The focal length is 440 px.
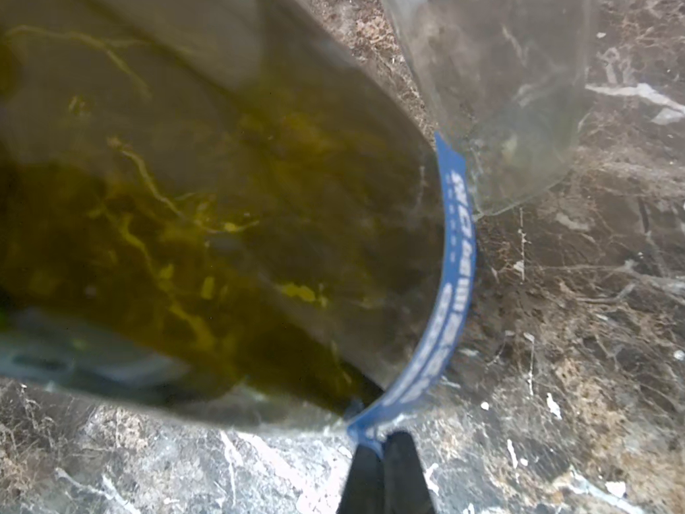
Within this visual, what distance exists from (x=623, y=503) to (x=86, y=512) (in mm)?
287

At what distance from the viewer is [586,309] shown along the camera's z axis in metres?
0.200

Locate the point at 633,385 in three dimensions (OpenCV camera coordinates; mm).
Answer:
(127, 51, 188)

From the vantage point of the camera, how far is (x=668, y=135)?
19.7 centimetres

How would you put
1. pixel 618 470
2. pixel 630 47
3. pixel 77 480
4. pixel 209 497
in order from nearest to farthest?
1. pixel 618 470
2. pixel 630 47
3. pixel 209 497
4. pixel 77 480

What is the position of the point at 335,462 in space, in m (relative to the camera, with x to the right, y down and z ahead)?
(-0.002, 0.094, 0.234)

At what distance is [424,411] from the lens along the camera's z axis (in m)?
0.221

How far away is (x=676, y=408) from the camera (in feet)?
0.591

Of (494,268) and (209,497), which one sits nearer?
(494,268)

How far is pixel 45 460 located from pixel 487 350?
28.1 centimetres

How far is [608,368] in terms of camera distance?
19.2cm

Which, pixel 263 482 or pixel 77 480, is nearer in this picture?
pixel 263 482

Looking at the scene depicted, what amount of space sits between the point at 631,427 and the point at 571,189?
4.03 inches

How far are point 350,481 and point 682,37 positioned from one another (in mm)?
253

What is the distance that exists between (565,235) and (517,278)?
0.101 ft

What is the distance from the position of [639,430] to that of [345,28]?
0.265 meters

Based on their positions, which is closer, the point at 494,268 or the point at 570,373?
the point at 570,373

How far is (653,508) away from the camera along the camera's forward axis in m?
0.179

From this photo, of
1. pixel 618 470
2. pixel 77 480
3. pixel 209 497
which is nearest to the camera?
pixel 618 470

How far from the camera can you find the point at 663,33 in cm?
20.5

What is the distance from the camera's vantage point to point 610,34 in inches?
8.51

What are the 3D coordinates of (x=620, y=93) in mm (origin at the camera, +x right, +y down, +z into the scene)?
(144, -79, 209)

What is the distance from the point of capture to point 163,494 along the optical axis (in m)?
0.271
